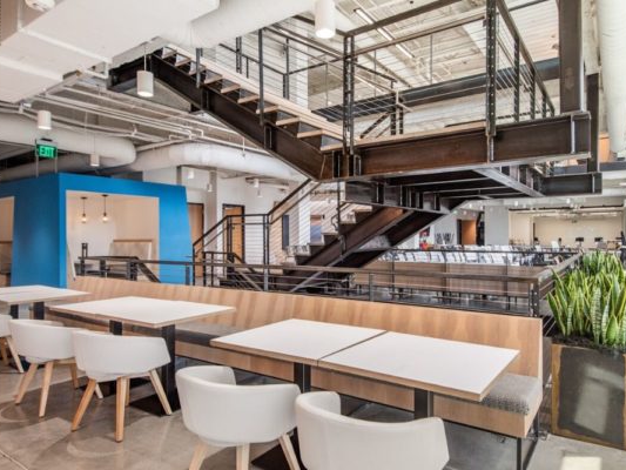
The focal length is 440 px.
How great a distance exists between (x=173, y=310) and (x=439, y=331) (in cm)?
220

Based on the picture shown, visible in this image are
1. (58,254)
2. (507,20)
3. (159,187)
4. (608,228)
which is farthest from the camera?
(608,228)

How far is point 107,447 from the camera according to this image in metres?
2.97

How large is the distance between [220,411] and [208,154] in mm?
7159

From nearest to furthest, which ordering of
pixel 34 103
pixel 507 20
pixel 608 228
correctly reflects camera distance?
pixel 507 20
pixel 34 103
pixel 608 228

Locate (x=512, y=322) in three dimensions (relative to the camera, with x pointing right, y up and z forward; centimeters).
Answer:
(138, -60, 302)

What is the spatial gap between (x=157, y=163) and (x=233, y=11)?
247 inches

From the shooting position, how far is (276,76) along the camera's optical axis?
297 inches

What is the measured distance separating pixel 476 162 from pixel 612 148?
7.61 m

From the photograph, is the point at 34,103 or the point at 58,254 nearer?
the point at 34,103

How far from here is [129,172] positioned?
10718 millimetres

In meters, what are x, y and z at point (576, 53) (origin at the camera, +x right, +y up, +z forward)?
(1.80, 1.24, 2.99)

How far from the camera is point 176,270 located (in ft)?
35.1

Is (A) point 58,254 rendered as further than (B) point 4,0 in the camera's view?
Yes

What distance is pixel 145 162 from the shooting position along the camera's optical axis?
9478mm

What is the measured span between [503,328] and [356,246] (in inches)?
117

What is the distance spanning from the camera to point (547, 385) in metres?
4.06

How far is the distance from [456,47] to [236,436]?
23.8ft

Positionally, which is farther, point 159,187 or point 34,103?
point 159,187

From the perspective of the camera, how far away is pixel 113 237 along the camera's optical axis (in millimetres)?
11889

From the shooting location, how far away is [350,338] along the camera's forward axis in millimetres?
2748

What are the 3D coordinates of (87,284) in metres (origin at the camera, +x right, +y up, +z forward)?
(-3.12, -0.69, 6.09)

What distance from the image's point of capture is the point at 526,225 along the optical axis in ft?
91.5
